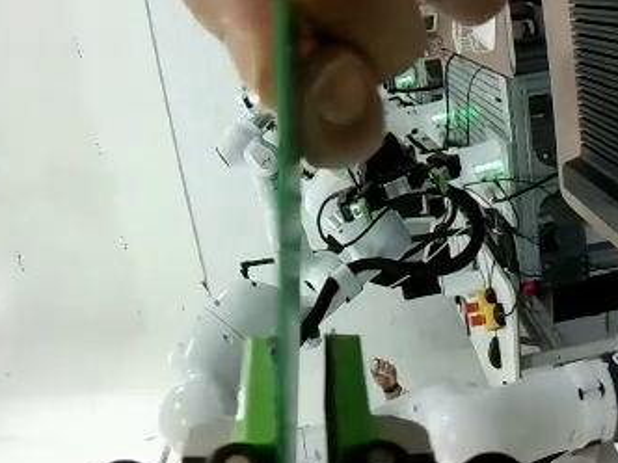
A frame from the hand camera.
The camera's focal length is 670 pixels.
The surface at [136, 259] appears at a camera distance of 567 centimeters.
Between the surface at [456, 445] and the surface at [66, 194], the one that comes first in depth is the surface at [456, 445].
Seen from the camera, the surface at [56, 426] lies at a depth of 447 centimeters.
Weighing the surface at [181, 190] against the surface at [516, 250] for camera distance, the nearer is the surface at [516, 250].
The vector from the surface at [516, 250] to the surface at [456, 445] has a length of 122 centimeters.
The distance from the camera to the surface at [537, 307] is 222 centimeters.
